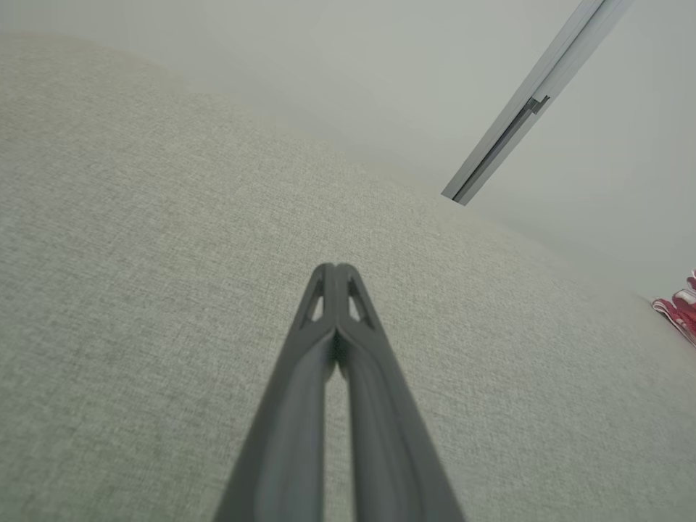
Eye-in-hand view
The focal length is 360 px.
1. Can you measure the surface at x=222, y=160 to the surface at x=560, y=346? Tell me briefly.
About 12.3in.
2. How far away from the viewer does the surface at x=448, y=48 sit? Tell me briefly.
Roughly 23.4in from the viewpoint.
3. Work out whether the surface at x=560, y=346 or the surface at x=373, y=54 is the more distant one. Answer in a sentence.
The surface at x=373, y=54 is the more distant one.
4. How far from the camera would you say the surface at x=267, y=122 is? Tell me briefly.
About 15.1in from the camera.
